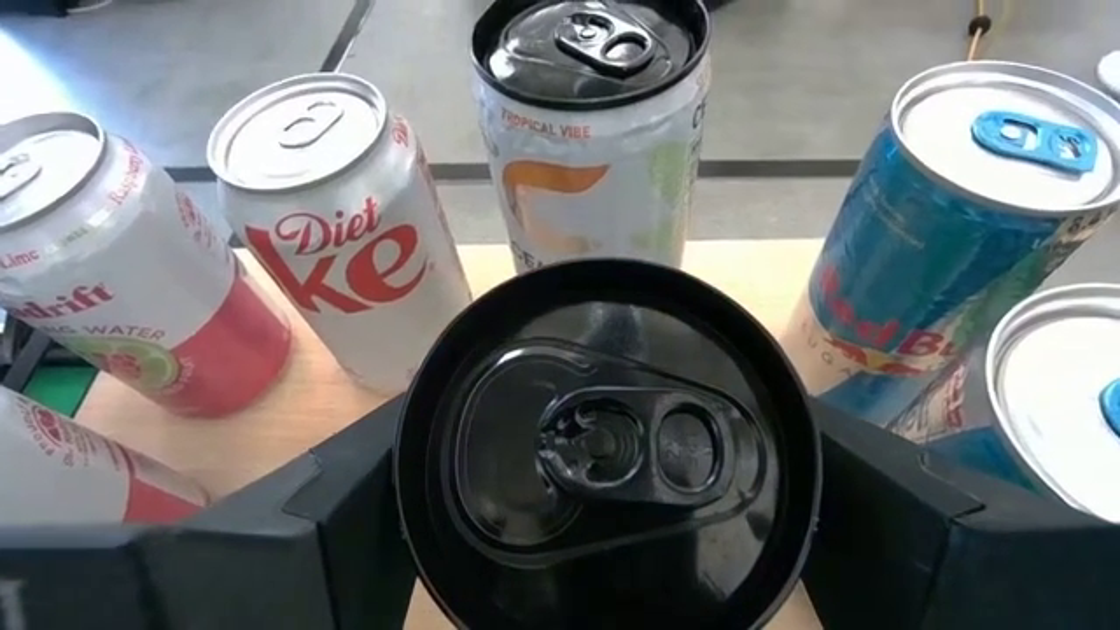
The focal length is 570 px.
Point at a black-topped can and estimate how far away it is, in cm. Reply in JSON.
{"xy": [608, 440], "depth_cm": 8.7}
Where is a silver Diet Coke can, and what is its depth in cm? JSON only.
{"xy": [328, 200], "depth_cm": 15.6}
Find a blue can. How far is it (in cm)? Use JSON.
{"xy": [986, 189], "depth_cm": 12.2}
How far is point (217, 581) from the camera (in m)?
0.042
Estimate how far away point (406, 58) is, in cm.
221.5
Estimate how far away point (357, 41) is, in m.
2.313
